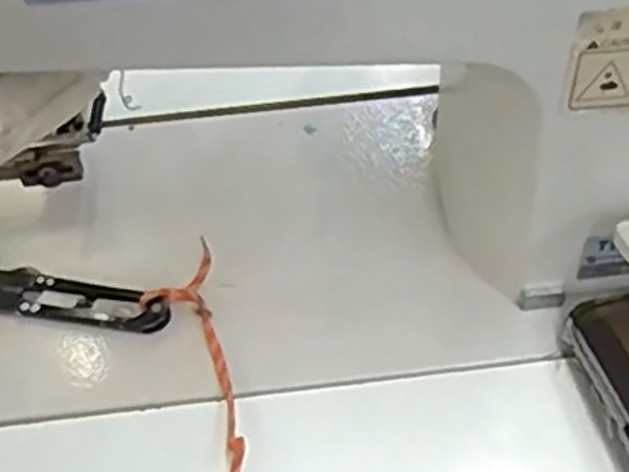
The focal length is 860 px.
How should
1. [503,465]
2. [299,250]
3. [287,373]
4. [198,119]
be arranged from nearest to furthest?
[503,465]
[287,373]
[299,250]
[198,119]

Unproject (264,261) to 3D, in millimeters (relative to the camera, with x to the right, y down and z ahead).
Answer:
(-24, 12, 420)

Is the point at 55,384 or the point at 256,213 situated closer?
the point at 55,384

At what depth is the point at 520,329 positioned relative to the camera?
15.03 inches

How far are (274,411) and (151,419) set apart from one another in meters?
0.052

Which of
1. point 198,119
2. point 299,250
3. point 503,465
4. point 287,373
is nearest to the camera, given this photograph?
point 503,465

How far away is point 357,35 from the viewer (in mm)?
274

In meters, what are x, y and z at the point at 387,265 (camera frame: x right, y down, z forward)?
(0.035, 0.014, 0.412)

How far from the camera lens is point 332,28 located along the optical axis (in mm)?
271

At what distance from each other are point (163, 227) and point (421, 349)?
5.64 inches

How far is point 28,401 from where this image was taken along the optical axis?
0.376m

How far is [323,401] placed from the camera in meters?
0.368

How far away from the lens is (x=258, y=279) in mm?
412

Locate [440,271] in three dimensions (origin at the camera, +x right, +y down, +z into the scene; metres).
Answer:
(0.060, 0.017, 0.407)

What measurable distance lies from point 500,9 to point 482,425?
0.563 feet

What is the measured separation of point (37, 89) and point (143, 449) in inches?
5.91

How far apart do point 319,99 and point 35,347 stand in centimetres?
20.7

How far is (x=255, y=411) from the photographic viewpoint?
36.3 cm

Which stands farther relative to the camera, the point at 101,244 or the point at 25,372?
the point at 101,244

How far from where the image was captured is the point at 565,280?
38.1 cm

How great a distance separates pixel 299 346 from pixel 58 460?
111 millimetres

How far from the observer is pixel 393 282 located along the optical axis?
1.331 ft

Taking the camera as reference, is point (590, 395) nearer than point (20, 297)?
Yes
